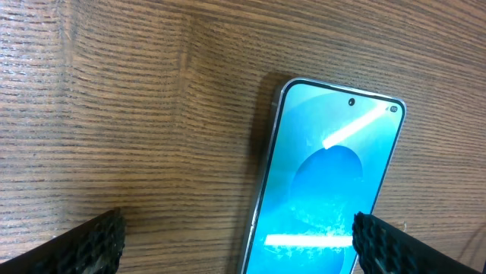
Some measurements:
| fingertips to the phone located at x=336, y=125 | 6.0 cm |
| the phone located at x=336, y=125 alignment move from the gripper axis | right 4.3 cm; up 2.8 cm |
